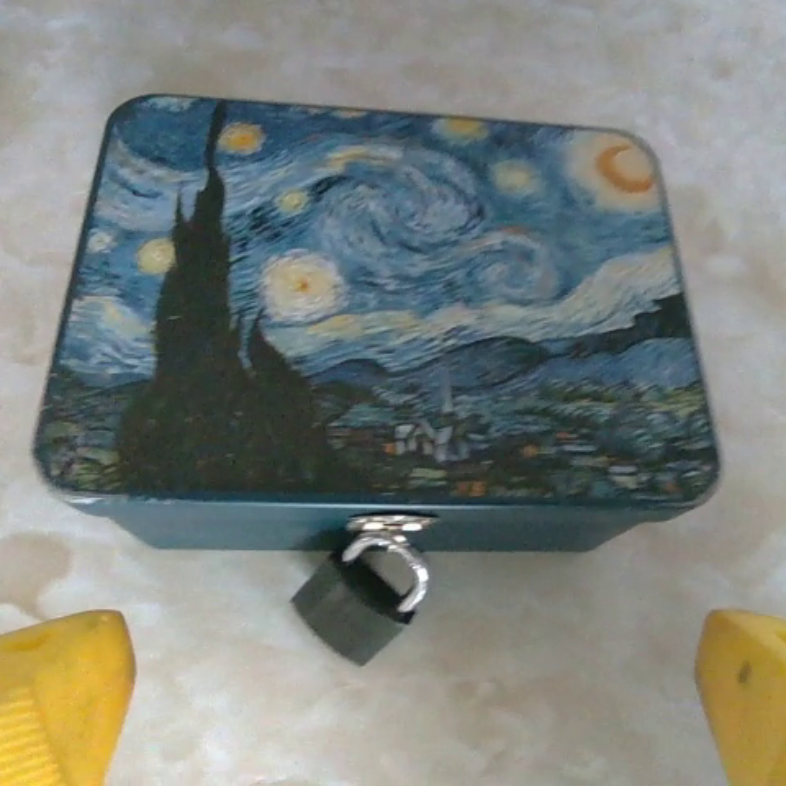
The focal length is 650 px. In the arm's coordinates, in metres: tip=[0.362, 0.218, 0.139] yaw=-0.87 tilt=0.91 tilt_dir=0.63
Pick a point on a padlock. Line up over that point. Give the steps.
Padlock: pixel (356, 613)
Where the gripper would land: (376, 682)
Offset right in the picture ≈ -0.008 m
Offset up in the picture ≈ 0.018 m
Picture right, in the arm's axes = (cos(yaw), sin(yaw)) = (cos(-0.87), sin(-0.87)) = (0.645, -0.764)
Picture up, in the arm's axes = (-sin(yaw), cos(yaw)) = (0.764, 0.645)
Move = offset right · picture right + offset up · picture up = -0.008 · (0.645, -0.764) + 0.018 · (0.764, 0.645) = (0.009, 0.018) m
Goal = tip + move = (0.362, 0.218) + (0.009, 0.018) = (0.371, 0.236) m
Distance to move = √(0.009² + 0.018²) = 0.02012 m
Lined up before the move (within 0.02 m)? 0.02012 ≥ 0.02, so no
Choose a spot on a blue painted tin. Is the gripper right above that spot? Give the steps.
Blue painted tin: pixel (338, 315)
Where the gripper would land: (376, 682)
Offset right in the picture ≈ -0.016 m
Offset up in the picture ≈ 0.088 m
Picture right, in the arm's axes = (cos(yaw), sin(yaw)) = (cos(-0.87), sin(-0.87)) = (0.645, -0.764)
Picture up, in the arm's axes = (-sin(yaw), cos(yaw)) = (0.764, 0.645)
Move = offset right · picture right + offset up · picture up = -0.016 · (0.645, -0.764) + 0.088 · (0.764, 0.645) = (0.057, 0.069) m
Goal = tip + move = (0.362, 0.218) + (0.057, 0.069) = (0.419, 0.287) m
Distance to move = √(0.057² + 0.069²) = 0.089 m
Lined up (within 0.02 m)? 0.089 ≥ 0.02, so no
